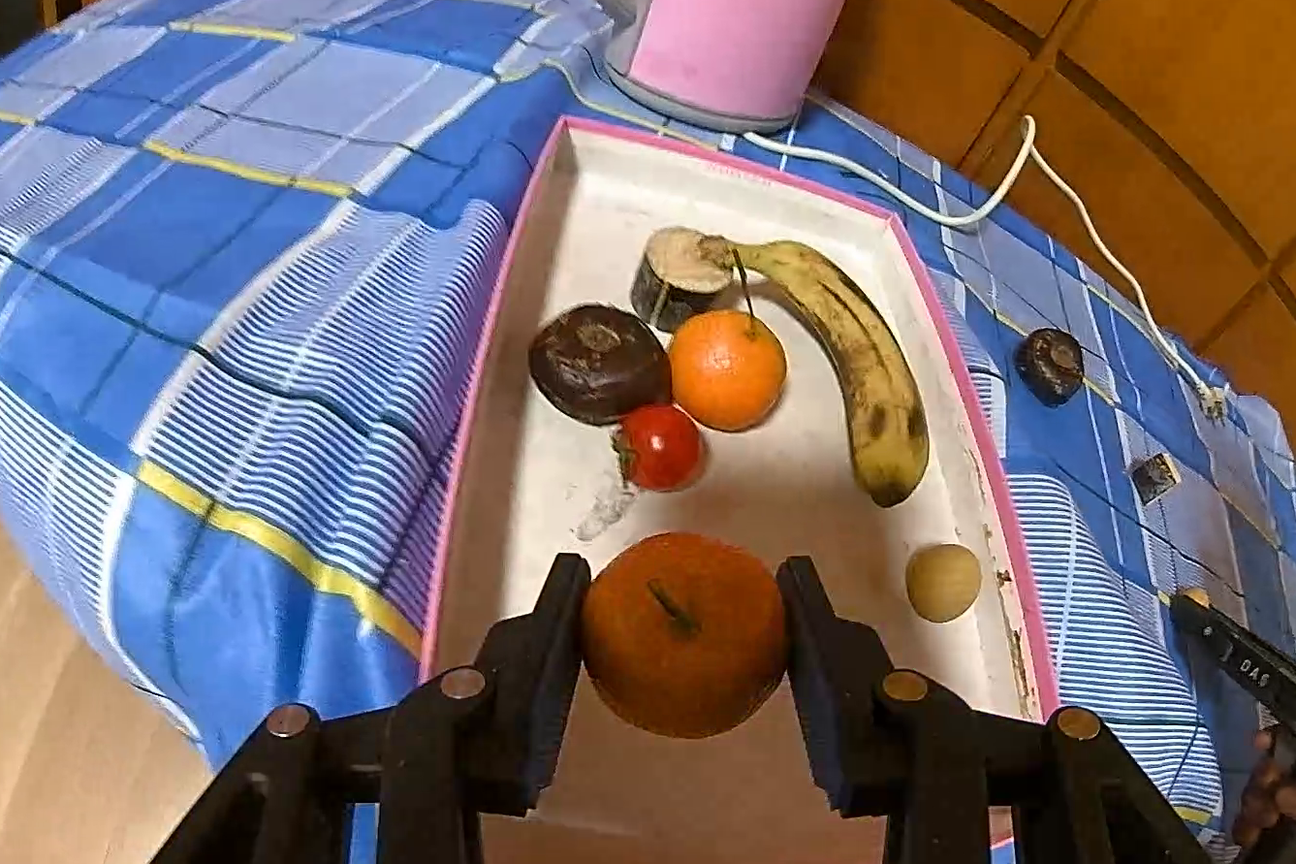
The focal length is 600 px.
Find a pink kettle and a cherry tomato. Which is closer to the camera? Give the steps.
Pink kettle: at (725, 11), depth: about 28.7 cm
Cherry tomato: at (655, 439), depth: about 16.9 cm
Compare the depths: 16.9 < 28.7
Answer: cherry tomato
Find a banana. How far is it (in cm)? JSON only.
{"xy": [887, 426], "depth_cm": 19.8}
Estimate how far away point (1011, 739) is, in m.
0.065
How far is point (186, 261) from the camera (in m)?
0.175
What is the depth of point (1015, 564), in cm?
18.4
